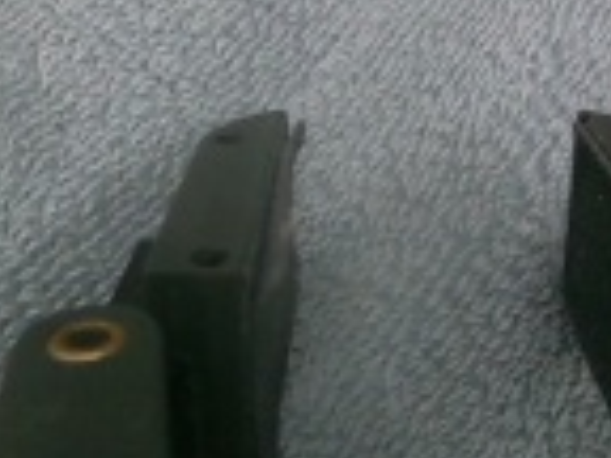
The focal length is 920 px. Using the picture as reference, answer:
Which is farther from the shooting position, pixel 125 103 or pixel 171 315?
pixel 125 103

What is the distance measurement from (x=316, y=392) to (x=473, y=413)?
17mm

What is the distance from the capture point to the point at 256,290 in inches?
2.98

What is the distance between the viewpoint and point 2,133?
10.0 cm

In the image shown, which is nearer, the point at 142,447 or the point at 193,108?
the point at 142,447

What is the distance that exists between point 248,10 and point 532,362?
0.200ft

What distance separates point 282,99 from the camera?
121mm

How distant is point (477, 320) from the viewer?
0.357ft

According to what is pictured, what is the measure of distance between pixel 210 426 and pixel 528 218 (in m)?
0.062

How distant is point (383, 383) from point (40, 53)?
5.6 cm

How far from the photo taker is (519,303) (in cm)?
11.3

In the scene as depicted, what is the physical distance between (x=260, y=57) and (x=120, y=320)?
2.38 inches

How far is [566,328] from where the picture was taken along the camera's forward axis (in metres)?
0.113

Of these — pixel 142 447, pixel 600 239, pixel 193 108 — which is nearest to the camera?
pixel 142 447

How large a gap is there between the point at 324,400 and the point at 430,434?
1.2 cm

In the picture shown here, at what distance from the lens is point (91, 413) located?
0.063 metres

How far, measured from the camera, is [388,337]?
0.341 ft

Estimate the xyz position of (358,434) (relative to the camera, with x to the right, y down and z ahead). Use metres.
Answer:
(0.006, 0.021, 0.097)

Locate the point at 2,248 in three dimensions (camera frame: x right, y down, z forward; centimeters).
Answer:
(-3.0, 0.2, 9.4)

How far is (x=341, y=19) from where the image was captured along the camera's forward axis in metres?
0.135

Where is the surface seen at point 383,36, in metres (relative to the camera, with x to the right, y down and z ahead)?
(0.012, -0.029, 0.136)

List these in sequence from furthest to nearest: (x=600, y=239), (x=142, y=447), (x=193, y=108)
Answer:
(x=193, y=108), (x=600, y=239), (x=142, y=447)
